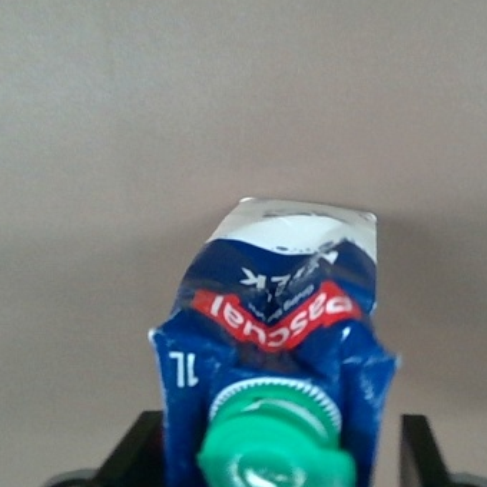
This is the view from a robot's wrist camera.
tool tip to the green cap (cm) = 4.5
